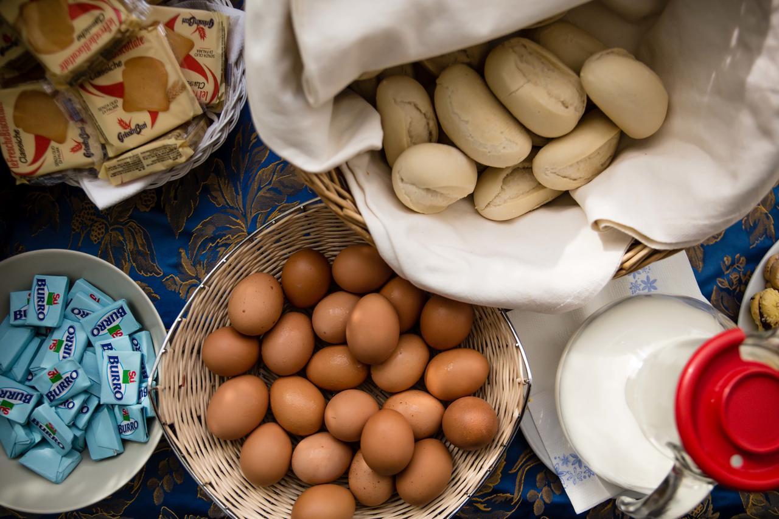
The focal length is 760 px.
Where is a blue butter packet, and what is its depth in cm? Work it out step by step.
Pixel: (50, 462)
Edges: (19, 458), (80, 462)
Apparent size = sqrt((80 - 19)^2 + (462 - 458)^2) = 61 px
True size ≈ 5.2 cm
Depth = focal length * true size / apparent size = 760 * 5.2 / 61 = 64.8 cm
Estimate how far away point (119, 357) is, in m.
0.64
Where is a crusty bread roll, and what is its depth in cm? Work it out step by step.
Pixel: (478, 119)
Edges: (440, 75), (516, 163)
Apparent size = sqrt((516 - 440)^2 + (163 - 75)^2) = 116 px
True size ≈ 8.7 cm
Depth = focal length * true size / apparent size = 760 * 8.7 / 116 = 57.0 cm
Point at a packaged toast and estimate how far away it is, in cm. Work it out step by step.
Pixel: (139, 94)
Edges: (106, 148), (168, 45)
Apparent size = sqrt((168 - 106)^2 + (148 - 45)^2) = 120 px
True size ≈ 9.9 cm
Depth = focal length * true size / apparent size = 760 * 9.9 / 120 = 62.7 cm
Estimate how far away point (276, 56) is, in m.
0.50
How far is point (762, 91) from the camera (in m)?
0.52
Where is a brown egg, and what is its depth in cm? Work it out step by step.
Pixel: (372, 330)
Edges: (370, 363), (375, 294)
Apparent size = sqrt((375 - 370)^2 + (363 - 294)^2) = 69 px
True size ≈ 5.4 cm
Depth = focal length * true size / apparent size = 760 * 5.4 / 69 = 59.5 cm
